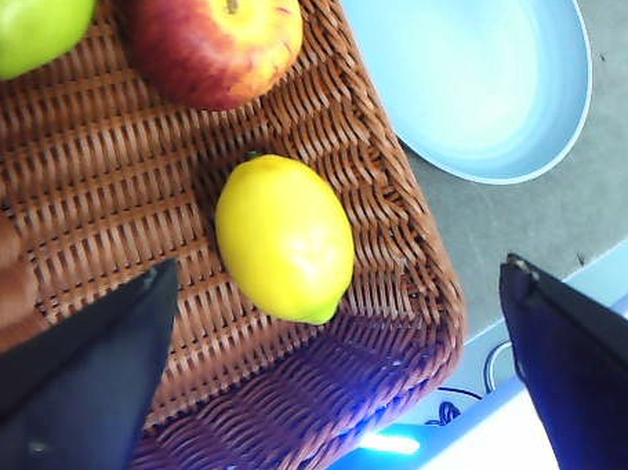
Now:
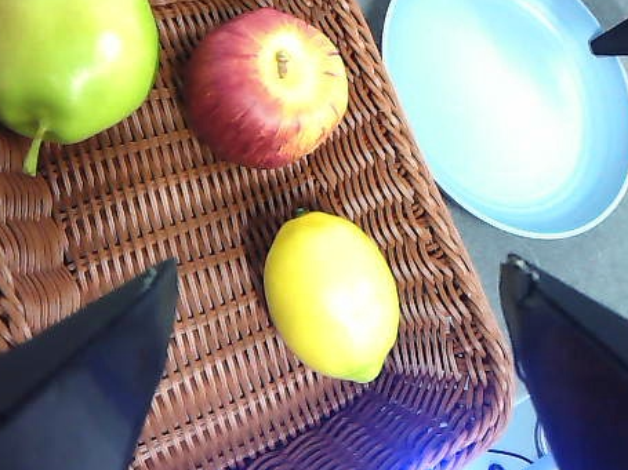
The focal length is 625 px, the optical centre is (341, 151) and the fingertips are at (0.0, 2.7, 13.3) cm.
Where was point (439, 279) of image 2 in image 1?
[394, 221]
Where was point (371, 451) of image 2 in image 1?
[326, 390]
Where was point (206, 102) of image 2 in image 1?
[150, 38]
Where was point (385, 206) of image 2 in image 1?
[341, 149]
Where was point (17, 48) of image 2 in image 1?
out of view
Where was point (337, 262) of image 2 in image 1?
[291, 205]
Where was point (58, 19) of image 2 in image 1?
out of view
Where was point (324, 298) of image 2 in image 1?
[277, 242]
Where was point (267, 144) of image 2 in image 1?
[216, 83]
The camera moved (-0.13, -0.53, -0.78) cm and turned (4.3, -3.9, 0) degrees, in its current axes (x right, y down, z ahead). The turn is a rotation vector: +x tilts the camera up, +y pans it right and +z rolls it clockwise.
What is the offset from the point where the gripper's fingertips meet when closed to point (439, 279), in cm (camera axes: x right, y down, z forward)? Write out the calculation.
Match in image 1: (394, 221)
Lens distortion: small
With the camera's turn undone = (394, 221) rotated by (-4.3, 3.9, 0) degrees = (438, 270)
Parallax in y = 270 - 279 = -9 px, too small to triangulate
Depth by eye ≈ 30.5 cm
Right of the camera = (x - centre x) * depth / focal length = (439 - 341) * 30.5 / 625 = 4.8 cm
Down from the camera = (y - centre y) * depth / focal length = (279 - 151) * 30.5 / 625 = 6.2 cm
From the fingertips = (right, down, depth) - fingertips = (4.8, 6.2, 30.5) - (0.0, 2.7, 13.3) = (4.8, 3.5, 17.2) cm
Would closing now pinch that exact spot? no
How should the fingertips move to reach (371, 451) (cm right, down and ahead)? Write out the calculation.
Match in image 1: (326, 390)
Lens distortion: small
With the camera's turn undone = (326, 390) rotated by (-4.3, 3.9, 0) degrees = (369, 446)
Parallax in y = 446 - 451 = -5 px, too small to triangulate
Depth by eye ≈ 27.9 cm
Right of the camera = (x - centre x) * depth / focal length = (371 - 341) * 27.9 / 625 = 1.3 cm
Down from the camera = (y - centre y) * depth / focal length = (451 - 151) * 27.9 / 625 = 13.4 cm
From the fingertips = (right, down, depth) - fingertips = (1.3, 13.4, 27.9) - (0.0, 2.7, 13.3) = (1.3, 10.7, 14.6) cm
Would closing now pinch that exact spot? no
